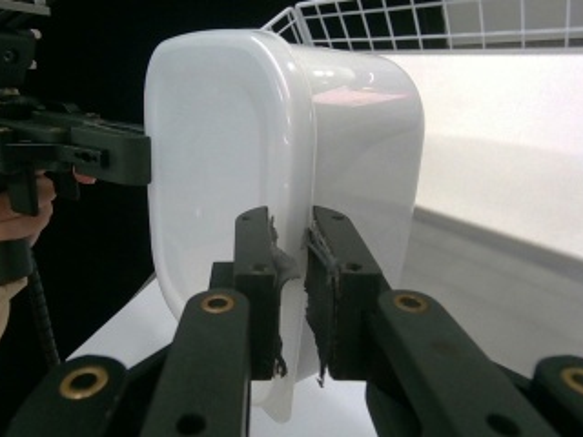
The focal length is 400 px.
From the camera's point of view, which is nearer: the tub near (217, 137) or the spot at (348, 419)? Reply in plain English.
Looks like the tub near (217, 137).

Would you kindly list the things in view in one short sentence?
I can see a white plastic container, black gripper jaws, another black mechanism on the left with part of a hand, a white wire rack and some white surfaces.

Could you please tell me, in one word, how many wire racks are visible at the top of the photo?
One

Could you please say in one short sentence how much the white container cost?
I'm sorry, but I can't tell the container's price from this photo.

